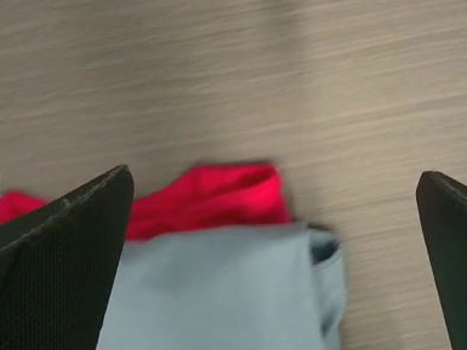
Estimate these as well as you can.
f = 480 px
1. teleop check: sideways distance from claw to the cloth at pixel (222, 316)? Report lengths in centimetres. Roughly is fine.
4 centimetres left
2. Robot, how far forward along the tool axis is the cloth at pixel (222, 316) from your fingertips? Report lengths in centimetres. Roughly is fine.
2 centimetres
